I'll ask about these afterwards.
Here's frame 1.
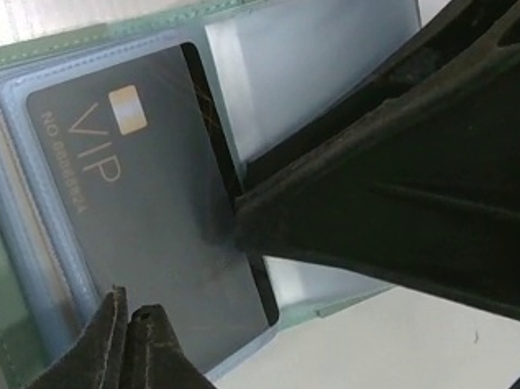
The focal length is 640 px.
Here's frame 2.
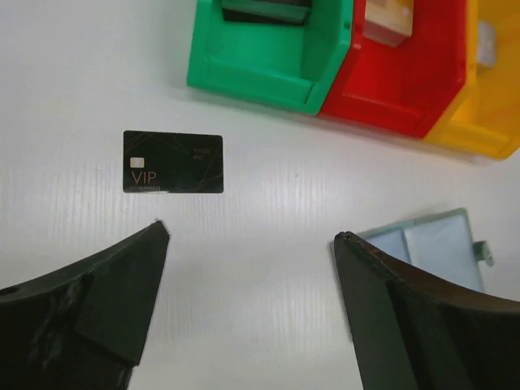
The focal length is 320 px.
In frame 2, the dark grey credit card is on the left.
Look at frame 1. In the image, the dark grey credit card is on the left.
